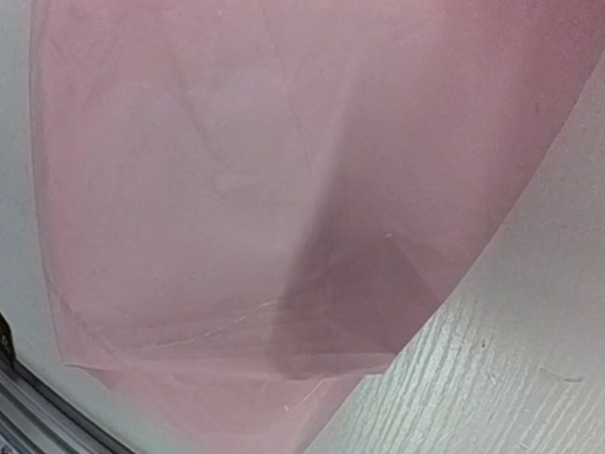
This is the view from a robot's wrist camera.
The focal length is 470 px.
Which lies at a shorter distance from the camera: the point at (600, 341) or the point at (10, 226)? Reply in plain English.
The point at (600, 341) is the nearer one.
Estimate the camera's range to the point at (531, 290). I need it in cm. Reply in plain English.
That's 14.4cm.
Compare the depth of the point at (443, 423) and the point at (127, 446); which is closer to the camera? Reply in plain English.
Pretty sure it's the point at (443, 423).
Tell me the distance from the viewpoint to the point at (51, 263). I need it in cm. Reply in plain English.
Its depth is about 23.9cm.
